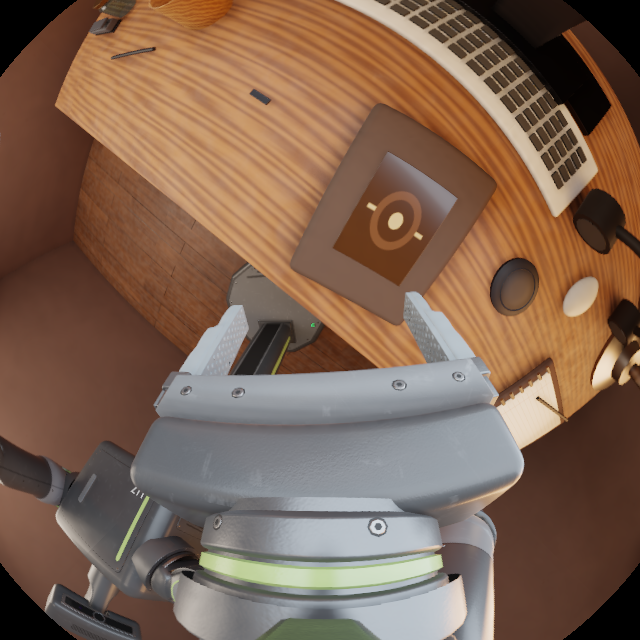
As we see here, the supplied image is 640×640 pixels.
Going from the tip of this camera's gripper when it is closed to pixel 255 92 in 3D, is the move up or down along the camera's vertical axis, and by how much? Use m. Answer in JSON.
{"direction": "up", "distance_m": 0.421}

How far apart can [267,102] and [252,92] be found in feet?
0.14

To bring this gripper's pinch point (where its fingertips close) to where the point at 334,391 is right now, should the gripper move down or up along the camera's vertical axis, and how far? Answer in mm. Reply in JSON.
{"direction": "down", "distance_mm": 28}

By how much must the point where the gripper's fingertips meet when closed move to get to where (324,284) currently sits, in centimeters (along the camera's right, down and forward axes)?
(0.6, -6.1, 29.4)

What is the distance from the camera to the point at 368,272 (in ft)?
1.41

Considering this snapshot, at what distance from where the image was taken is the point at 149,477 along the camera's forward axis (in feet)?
0.14

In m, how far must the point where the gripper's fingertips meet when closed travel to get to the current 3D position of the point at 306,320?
0.97

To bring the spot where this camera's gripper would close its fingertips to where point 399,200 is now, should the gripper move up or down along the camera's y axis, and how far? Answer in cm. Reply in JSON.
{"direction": "up", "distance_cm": 19.1}

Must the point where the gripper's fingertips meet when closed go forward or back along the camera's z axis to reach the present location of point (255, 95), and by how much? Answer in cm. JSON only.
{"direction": "forward", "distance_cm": 14.0}

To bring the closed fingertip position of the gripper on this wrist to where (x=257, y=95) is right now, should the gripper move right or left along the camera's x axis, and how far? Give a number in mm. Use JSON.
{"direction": "left", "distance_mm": 120}

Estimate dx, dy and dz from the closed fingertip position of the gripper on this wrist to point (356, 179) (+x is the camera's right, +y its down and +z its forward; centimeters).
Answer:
(5.7, -22.5, 18.5)

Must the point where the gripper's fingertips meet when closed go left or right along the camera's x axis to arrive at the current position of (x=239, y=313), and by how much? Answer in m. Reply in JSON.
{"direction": "left", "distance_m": 0.056}

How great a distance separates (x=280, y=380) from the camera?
0.249ft

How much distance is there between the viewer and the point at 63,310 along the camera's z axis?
1.12 metres

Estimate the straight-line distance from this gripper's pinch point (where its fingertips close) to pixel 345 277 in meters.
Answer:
0.29

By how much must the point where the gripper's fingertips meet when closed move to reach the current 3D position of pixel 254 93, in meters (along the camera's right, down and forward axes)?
(-0.126, -0.420, 0.138)

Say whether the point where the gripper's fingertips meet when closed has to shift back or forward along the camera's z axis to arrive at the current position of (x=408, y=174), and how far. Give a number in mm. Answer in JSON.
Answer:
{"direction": "forward", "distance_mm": 163}

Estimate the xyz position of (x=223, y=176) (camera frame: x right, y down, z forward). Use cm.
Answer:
(-19.5, -29.0, 40.3)
